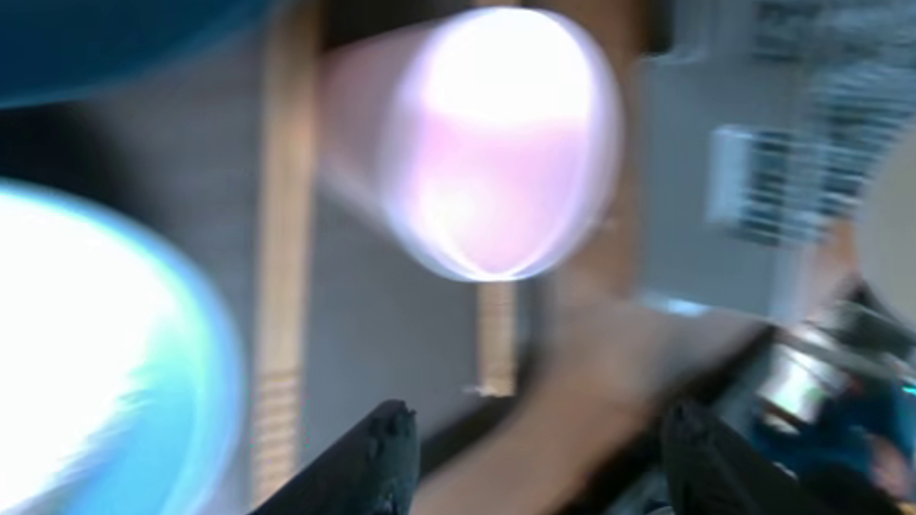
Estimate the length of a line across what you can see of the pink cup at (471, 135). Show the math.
Real span ≈ 7.0 cm
Opposite edges: (471, 11), (471, 280)
Span in the image = 280 - 11 = 269 px
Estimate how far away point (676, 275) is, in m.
0.353
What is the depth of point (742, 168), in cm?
30.5
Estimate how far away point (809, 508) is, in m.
0.059
